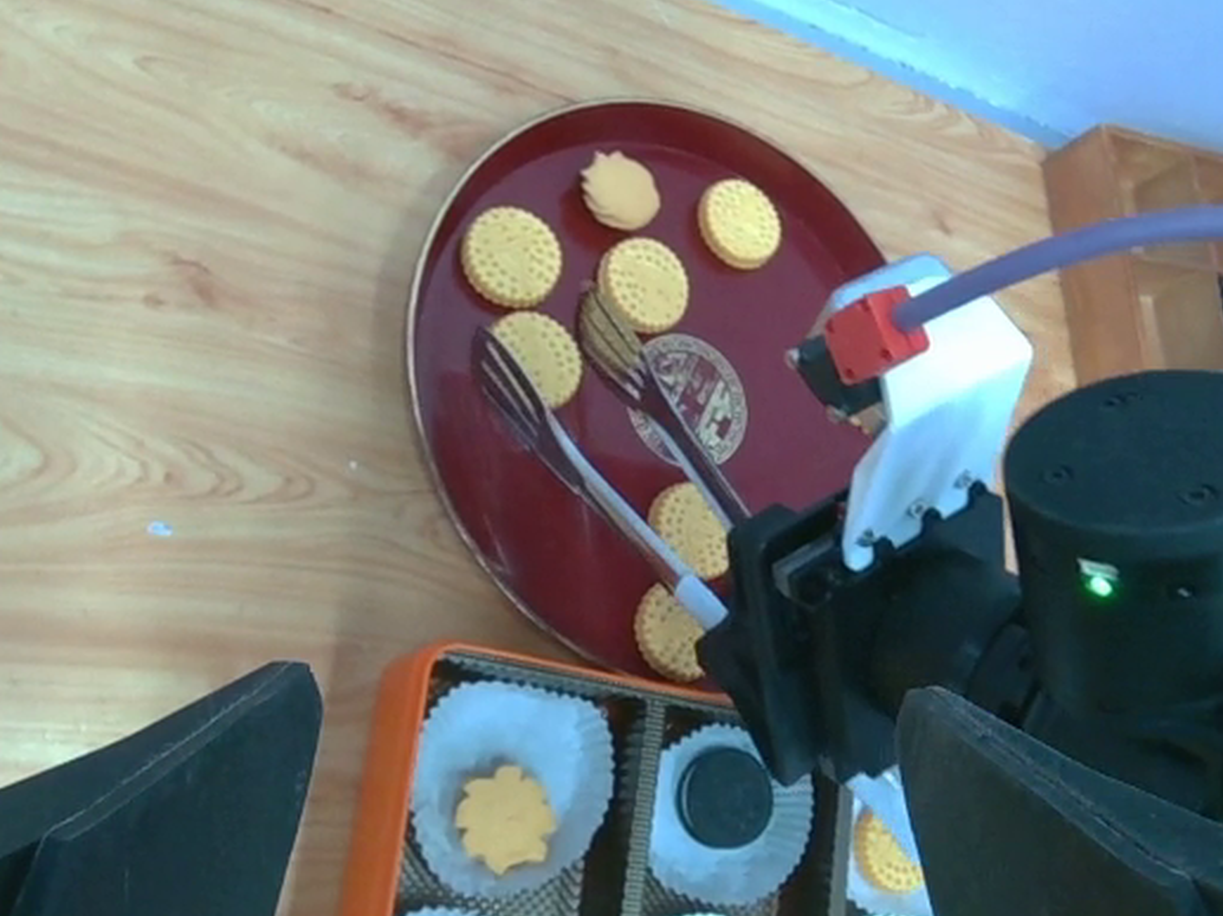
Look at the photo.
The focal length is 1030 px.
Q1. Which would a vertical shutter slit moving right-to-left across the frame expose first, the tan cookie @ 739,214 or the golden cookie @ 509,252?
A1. The tan cookie

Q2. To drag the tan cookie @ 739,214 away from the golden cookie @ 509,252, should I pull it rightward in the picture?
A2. Yes

